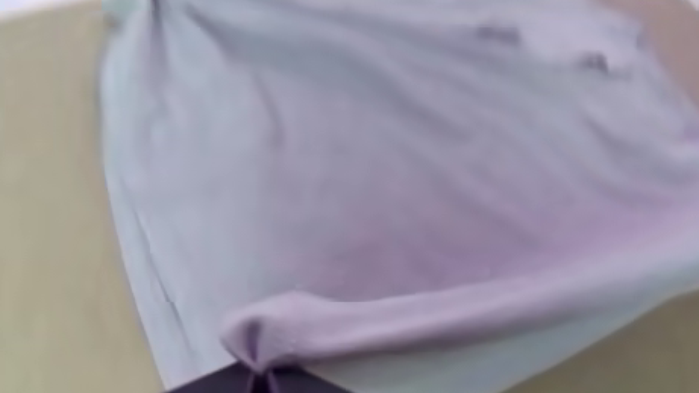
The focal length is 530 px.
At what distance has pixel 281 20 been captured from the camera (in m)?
0.415

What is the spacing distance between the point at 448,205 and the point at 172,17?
0.261 meters

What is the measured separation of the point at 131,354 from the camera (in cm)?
24.0

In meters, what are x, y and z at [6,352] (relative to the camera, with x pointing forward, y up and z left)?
(0.220, -0.080, 0.175)

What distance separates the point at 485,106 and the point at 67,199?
0.310 meters

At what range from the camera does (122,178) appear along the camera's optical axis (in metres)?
0.295

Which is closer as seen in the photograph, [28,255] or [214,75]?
[28,255]

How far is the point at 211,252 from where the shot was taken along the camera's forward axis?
0.922ft

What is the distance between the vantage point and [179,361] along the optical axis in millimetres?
244

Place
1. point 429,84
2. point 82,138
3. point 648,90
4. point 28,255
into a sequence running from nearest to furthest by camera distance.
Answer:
point 28,255 < point 82,138 < point 429,84 < point 648,90

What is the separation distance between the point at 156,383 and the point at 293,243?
10.8cm

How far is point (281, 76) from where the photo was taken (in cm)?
37.4

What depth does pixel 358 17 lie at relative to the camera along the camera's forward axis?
44.0 cm

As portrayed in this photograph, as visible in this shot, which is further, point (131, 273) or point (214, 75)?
point (214, 75)

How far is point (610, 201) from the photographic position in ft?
1.228

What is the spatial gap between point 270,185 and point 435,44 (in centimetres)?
21.7

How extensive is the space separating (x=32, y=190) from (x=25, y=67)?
0.395ft

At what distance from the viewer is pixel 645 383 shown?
0.302 m

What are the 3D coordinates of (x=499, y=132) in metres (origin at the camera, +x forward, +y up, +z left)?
(0.388, 0.049, -0.115)

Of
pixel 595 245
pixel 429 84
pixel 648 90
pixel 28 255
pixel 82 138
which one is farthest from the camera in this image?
pixel 648 90

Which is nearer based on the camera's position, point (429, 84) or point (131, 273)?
point (131, 273)

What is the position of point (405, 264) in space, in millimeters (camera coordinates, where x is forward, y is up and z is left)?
(305, -39, -33)

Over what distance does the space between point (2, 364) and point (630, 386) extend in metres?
0.379
